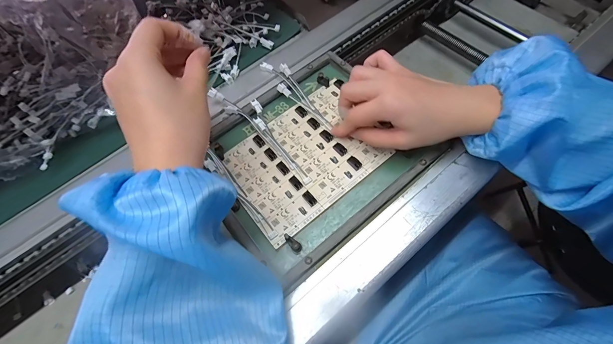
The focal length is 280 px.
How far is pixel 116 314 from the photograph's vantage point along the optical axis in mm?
160

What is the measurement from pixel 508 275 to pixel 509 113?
0.976 ft

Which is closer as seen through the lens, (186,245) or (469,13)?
(186,245)

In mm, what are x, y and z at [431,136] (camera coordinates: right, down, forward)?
(121, -35, 274)

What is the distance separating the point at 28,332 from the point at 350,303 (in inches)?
20.39

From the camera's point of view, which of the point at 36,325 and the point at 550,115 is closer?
the point at 550,115

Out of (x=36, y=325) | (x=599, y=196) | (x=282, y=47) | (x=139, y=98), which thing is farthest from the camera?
(x=36, y=325)

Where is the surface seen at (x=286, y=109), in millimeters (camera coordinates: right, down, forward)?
(-26, -80, 359)

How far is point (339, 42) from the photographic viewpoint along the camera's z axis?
394 millimetres

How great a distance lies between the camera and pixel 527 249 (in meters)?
0.670

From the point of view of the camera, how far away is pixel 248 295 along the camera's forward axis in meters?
0.223

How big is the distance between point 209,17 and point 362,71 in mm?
258

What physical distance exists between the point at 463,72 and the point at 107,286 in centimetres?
56.4

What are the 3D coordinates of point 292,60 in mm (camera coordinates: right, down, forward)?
(-19, -151, 381)

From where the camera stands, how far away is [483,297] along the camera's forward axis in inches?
15.66

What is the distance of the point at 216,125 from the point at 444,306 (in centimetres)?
39.9

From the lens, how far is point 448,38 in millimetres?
482

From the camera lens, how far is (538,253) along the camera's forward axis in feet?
2.141

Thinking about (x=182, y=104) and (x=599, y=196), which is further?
(x=599, y=196)

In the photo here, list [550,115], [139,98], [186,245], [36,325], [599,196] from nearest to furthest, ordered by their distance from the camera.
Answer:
[186,245] < [139,98] < [550,115] < [599,196] < [36,325]

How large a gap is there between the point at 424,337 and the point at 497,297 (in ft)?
0.386

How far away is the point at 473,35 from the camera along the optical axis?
0.530 m

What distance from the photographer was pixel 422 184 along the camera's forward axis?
29.8cm
